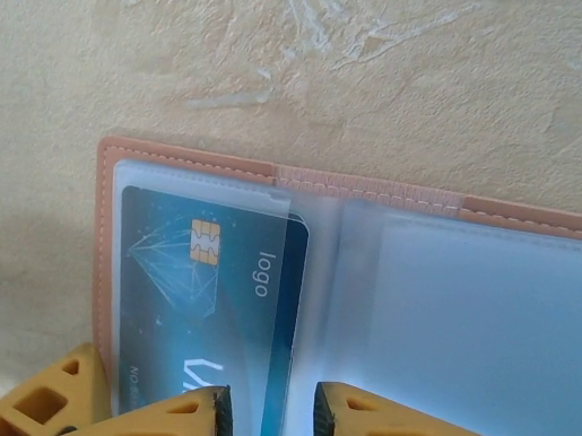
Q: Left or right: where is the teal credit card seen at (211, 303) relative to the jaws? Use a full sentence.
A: To reach the teal credit card seen at (211, 303), the hand has to go left.
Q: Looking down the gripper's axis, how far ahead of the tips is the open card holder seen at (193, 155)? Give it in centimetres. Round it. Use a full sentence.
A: In the pointing direction, the distance still to close between the jaws and the open card holder seen at (193, 155) is 5 cm.
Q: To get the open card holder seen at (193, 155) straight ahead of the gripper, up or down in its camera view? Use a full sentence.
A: In my own camera frame, to point at the open card holder seen at (193, 155) I have to go up.
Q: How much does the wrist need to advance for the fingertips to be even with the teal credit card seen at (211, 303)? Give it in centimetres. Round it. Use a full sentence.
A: Looking down the gripper's axis, the fingertips are behind the teal credit card seen at (211, 303) by 3 cm.
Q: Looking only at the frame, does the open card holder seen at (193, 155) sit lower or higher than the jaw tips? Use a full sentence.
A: In the frame, the open card holder seen at (193, 155) appears higher than the jaw tips.
